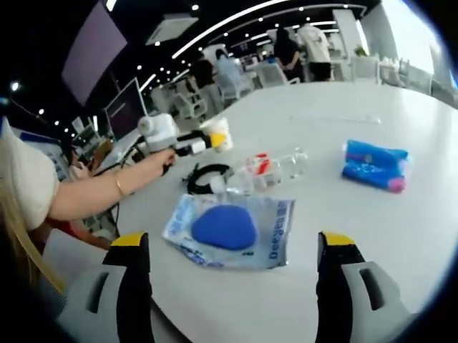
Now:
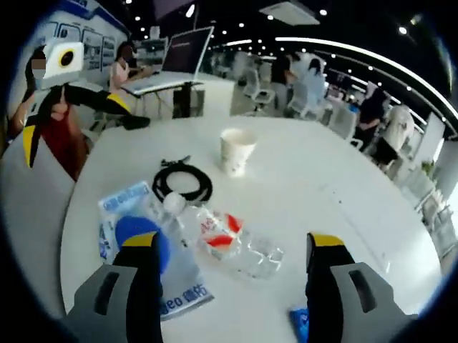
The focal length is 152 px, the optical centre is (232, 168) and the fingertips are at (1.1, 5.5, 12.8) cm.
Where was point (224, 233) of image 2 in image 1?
[261, 160]
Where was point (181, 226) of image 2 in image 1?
[234, 191]
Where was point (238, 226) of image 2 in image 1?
[264, 154]
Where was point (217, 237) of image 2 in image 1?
[260, 164]
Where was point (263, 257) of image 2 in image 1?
[293, 157]
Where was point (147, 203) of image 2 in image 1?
[199, 203]
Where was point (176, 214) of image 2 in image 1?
[224, 188]
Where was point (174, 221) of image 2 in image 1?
[228, 193]
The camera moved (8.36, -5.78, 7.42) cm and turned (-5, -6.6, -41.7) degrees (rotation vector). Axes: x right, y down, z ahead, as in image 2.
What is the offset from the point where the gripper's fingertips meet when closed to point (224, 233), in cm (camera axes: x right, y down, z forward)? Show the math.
Same point in image 1: (261, 160)
Lens distortion: small
With the camera's turn undone = (261, 160) rotated by (5, 6.6, 41.7) degrees = (281, 176)
Parallax in x = 281 - 224 = 57 px
Pixels from centre = 281 - 232 = 49 px
Depth = (focal length * move right - pixels from centre * move ahead) / parallax = (152 * 8.36 - 49 * 7.42) / 57 = (1270.72 - 363.58) / 57 = 907.14 / 57 = 15.9 cm
Right of the camera ~ -0.8 cm
Down from the camera ~ 7.3 cm
From the fingertips = (right, down, depth) - fingertips = (-0.8, 7.3, 15.9) - (1.1, 5.5, 12.8) = (-1.9, 1.8, 3.1) cm
If I closed now, would that point be between the fingertips? no
